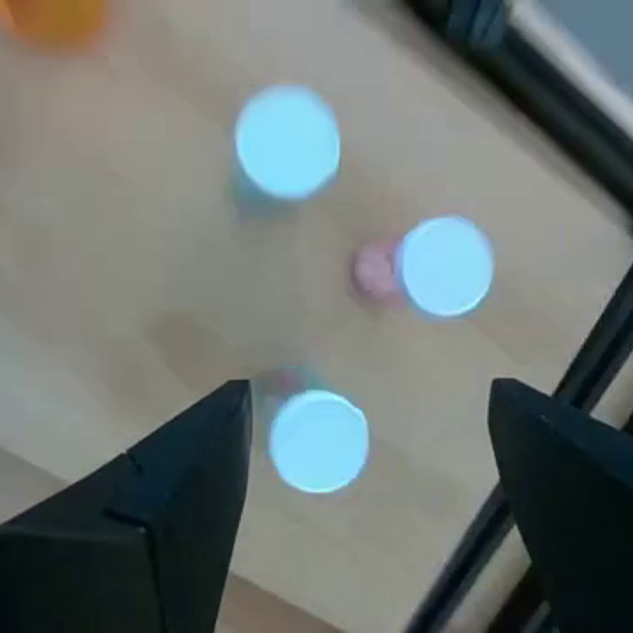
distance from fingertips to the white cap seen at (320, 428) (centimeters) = 3
